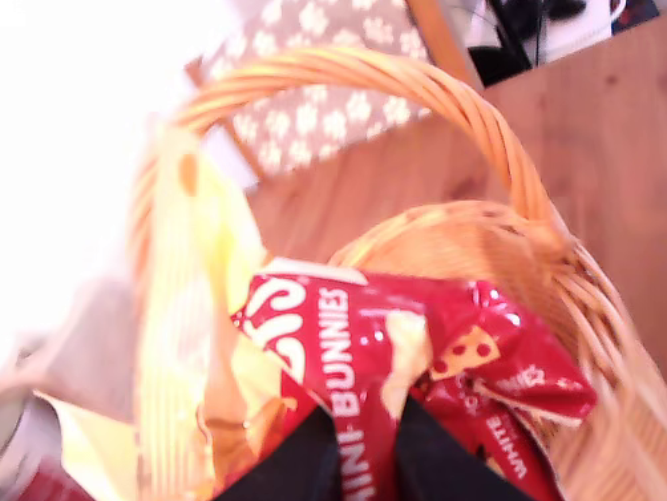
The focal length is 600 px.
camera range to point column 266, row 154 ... 79.1 cm.
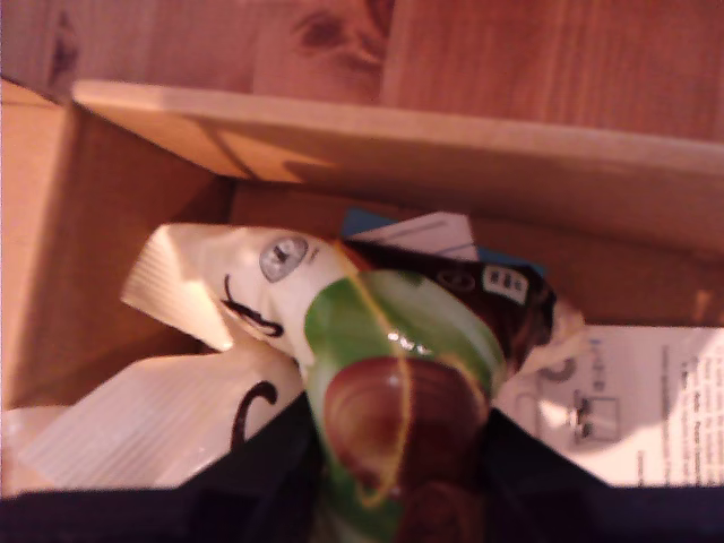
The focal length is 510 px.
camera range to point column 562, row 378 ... 13.7 cm.
